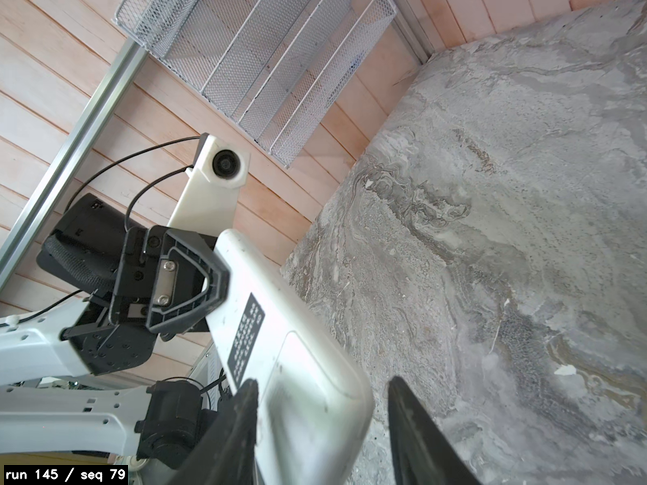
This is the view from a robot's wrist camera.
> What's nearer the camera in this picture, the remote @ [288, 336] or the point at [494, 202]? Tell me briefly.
The remote @ [288, 336], I think.
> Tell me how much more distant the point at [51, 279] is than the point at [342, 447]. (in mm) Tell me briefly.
Roughly 473 mm.
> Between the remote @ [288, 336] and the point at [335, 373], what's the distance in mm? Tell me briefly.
23 mm
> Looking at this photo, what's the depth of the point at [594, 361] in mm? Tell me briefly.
Approximately 193 mm.
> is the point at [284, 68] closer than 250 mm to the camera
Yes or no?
No
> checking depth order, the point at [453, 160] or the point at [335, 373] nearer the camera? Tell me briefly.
It looks like the point at [335, 373] is nearer.
